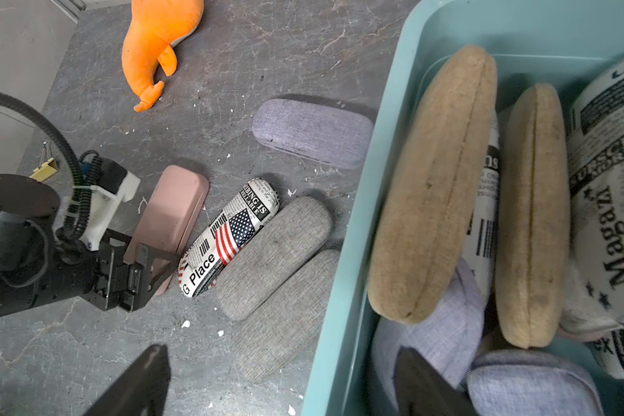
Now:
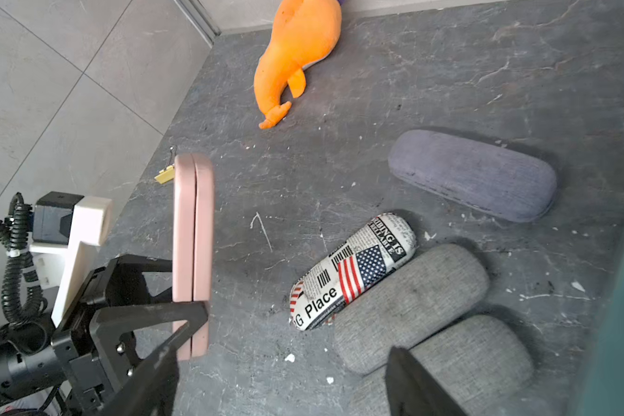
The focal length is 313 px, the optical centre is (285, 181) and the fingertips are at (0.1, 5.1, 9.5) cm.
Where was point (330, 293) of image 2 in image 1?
[209, 259]
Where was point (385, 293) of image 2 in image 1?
[254, 249]
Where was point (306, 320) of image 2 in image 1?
[192, 288]
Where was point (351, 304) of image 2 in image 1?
[228, 264]
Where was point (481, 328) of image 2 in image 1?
[325, 260]
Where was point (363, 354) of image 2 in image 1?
[239, 304]
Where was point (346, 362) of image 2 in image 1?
[228, 314]
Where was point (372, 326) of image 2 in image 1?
[245, 279]
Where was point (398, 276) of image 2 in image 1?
[264, 232]
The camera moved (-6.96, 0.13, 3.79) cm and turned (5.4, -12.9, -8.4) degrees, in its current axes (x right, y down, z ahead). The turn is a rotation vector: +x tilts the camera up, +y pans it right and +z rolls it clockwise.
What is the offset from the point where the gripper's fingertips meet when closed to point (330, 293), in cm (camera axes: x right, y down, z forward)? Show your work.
In image 1: (209, 259)
Lens distortion: small
Without the rotation = (209, 259) rotated by (-5.4, 12.9, 8.4) degrees = (267, 281)
Parallax in x = 267 - 330 = -63 px
Pixels from centre = 267 - 285 = -18 px
Depth = (focal length * move right - pixels from centre * move ahead) / parallax = (313 * (-6.96) - (-18) * 3.79) / (-63) = (-2178.48 - (-68.22)) / (-63) = -2110.26 / (-63) = 33.5 cm
Right of the camera ≈ 4.8 cm
Down from the camera ≈ 11.2 cm
From the fingertips = (right, down, depth) - fingertips = (4.8, 11.2, 33.5) - (0.1, 5.1, 9.5) = (4.7, 6.1, 24.0) cm
Would closing now pinch that exact spot? no
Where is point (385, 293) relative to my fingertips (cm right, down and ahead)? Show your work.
In image 1: (254, 249)
Lens distortion: small
Without the rotation = (254, 249) rotated by (-5.4, 12.9, 8.4) degrees = (313, 280)
Parallax in x = 313 - 385 = -72 px
Pixels from centre = 313 - 285 = 28 px
Depth = (focal length * move right - pixels from centre * move ahead) / parallax = (313 * (-6.96) - 28 * 3.79) / (-72) = (-2178.48 - 106.12) / (-72) = -2284.6 / (-72) = 31.7 cm
Right of the camera ≈ 10.2 cm
Down from the camera ≈ 10.6 cm
From the fingertips = (right, down, depth) - fingertips = (10.2, 10.6, 31.7) - (0.1, 5.1, 9.5) = (10.1, 5.5, 22.2) cm
Would closing now pinch that exact spot? no
